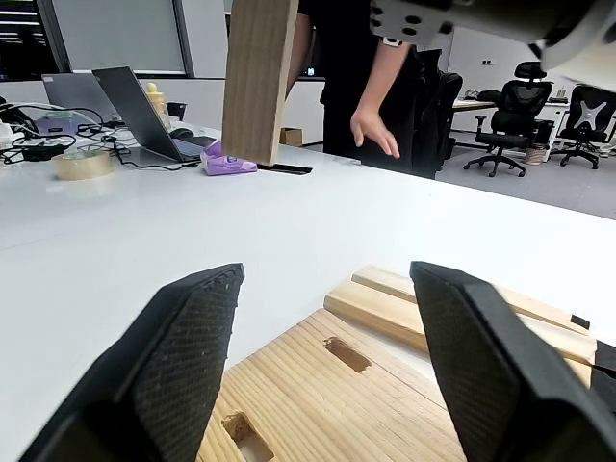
1. Is the distance from the camera to point (x=375, y=186) greater than the distance to point (x=77, y=278)? Answer yes or no.
yes
2. How far back from the lens is point (x=274, y=99)?
13.9 cm
3. i need the depth for point (x=130, y=228)
45.3 cm
4. camera to point (x=220, y=228) distance pls
45.7 cm
5. Distance of point (x=310, y=342) relative to point (x=77, y=278)?
29.4 cm
6. Say which is more distant from the camera: point (x=30, y=282) or point (x=310, y=342).
point (x=30, y=282)
7. I'd like to know the distance between point (x=274, y=99) and point (x=30, y=282).
37.5 cm
